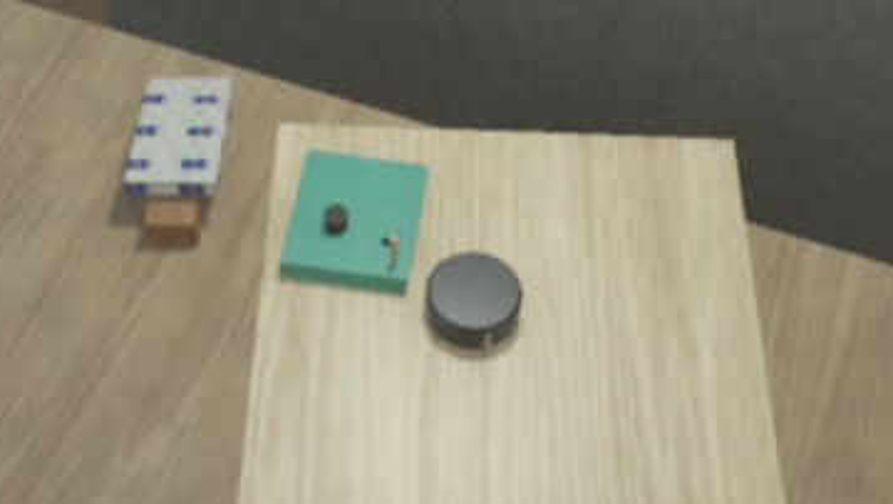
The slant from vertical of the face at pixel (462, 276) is 90°.
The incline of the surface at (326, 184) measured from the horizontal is 0°.
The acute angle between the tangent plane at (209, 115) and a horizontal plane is 15°.
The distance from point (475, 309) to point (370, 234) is 12.4 centimeters.
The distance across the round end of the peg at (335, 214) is 2.3 centimeters.
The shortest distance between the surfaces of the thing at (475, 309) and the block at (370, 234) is 1.8 centimeters.
